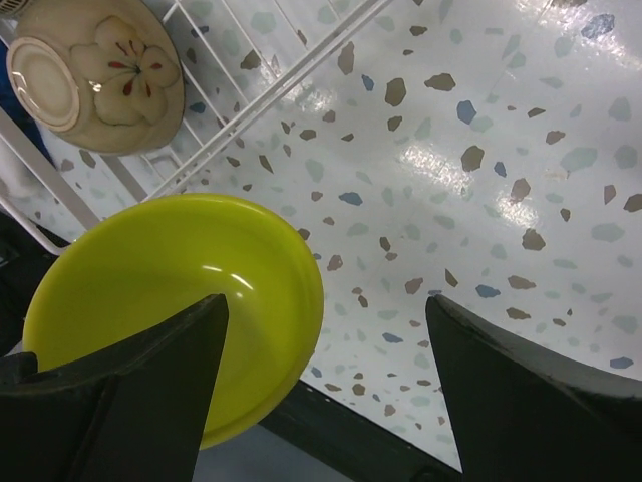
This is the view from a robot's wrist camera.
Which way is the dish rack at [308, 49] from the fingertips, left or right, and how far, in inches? left by 0.5
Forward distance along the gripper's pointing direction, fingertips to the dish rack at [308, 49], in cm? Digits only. 20.1
